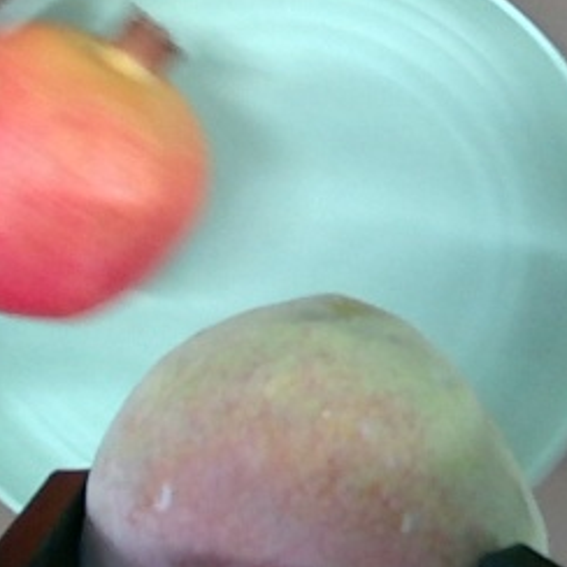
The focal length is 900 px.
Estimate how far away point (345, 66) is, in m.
0.276
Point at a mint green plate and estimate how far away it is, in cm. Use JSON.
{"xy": [419, 161], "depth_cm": 28.8}
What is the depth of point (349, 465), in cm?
11.9
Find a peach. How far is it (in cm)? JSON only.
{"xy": [305, 482], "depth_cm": 11.8}
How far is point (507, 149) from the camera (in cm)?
28.6
